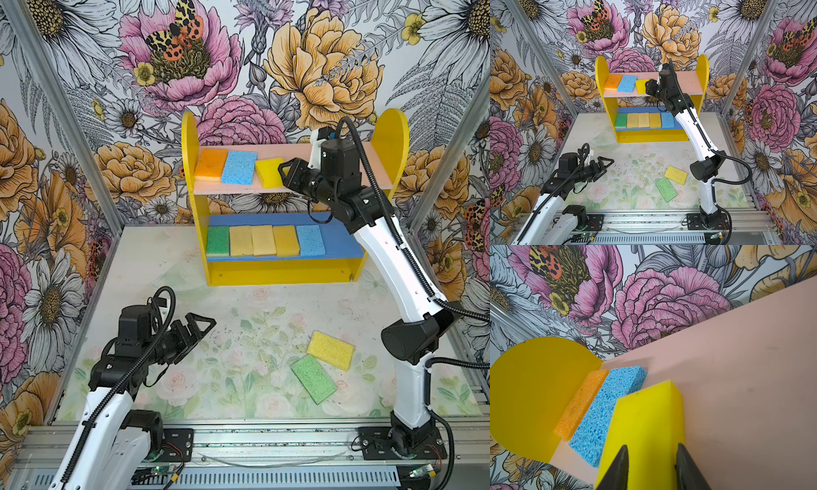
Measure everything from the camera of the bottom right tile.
Input: whats the distance gripper tips -> the yellow sponge @ <646, 419>
[cm]
Output: 3.0 centimetres.
